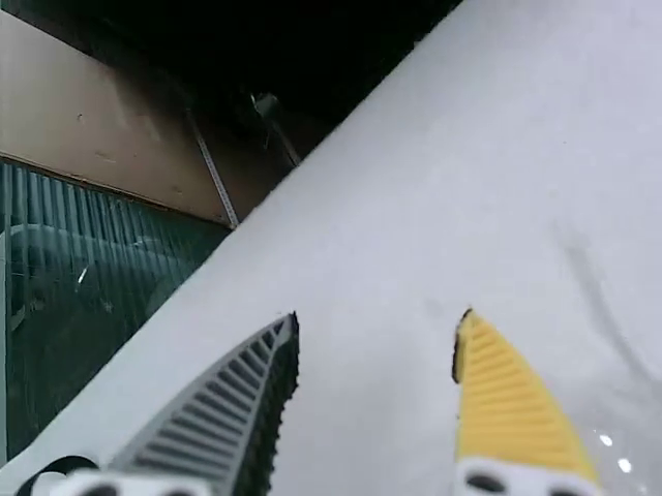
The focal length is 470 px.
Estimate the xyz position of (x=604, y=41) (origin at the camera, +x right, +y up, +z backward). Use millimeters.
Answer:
(128, 92, -212)

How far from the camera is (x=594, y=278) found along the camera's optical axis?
17.3 centimetres

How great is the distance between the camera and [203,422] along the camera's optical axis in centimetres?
9.0

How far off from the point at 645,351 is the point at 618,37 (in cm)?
14.1

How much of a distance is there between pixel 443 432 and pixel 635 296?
87 millimetres

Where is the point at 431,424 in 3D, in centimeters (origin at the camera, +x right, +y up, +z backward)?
(4.4, -7.3, -19.1)

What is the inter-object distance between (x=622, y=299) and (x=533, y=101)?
0.10 meters

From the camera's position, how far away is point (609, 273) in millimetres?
171

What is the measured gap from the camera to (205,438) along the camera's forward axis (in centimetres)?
8.7

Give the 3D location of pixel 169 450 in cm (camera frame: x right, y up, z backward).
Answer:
(-2.7, -3.7, -8.4)

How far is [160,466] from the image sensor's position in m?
0.08

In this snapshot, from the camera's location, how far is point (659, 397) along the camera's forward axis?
153mm

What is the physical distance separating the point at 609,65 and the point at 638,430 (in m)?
0.15

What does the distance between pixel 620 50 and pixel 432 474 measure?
0.20 m

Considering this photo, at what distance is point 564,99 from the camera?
21.6cm

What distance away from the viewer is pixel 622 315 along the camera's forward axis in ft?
0.54

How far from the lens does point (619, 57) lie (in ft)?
0.68

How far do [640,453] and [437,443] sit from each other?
6.9 cm
